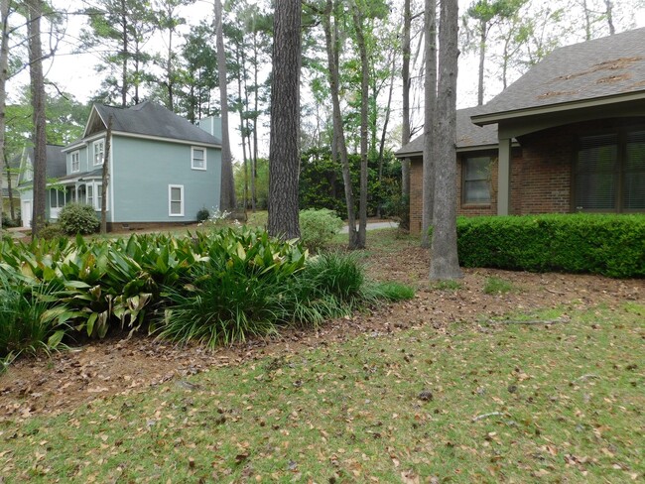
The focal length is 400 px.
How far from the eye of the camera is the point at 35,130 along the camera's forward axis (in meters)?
16.2

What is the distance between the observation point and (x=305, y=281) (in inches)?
179

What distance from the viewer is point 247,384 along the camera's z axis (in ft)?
10.1

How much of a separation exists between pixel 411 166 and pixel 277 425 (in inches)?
459

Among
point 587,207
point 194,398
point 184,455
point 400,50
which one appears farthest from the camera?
point 400,50

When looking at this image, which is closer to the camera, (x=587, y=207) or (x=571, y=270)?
(x=571, y=270)

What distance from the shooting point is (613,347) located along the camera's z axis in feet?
12.1

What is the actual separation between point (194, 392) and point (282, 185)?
411 centimetres

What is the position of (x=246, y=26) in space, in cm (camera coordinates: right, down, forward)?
(-287, -816, 1510)

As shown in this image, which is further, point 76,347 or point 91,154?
point 91,154

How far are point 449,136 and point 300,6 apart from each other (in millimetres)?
3217

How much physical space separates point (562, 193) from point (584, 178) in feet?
1.89

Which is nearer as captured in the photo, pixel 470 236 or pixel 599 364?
pixel 599 364

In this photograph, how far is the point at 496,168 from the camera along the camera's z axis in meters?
11.0

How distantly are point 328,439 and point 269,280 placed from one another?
85.7 inches

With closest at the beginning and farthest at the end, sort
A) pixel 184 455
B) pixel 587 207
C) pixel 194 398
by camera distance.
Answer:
pixel 184 455
pixel 194 398
pixel 587 207

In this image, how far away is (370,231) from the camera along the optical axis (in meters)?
15.2

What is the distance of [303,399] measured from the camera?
9.46 ft

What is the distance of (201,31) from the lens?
28.4m

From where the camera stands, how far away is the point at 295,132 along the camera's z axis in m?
6.64

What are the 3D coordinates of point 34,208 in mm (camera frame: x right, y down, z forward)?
(-11803, -1361, 16359)

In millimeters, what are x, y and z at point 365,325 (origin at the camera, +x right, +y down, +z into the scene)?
(472, 917, 4371)

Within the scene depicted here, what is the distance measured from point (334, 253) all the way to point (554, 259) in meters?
4.00
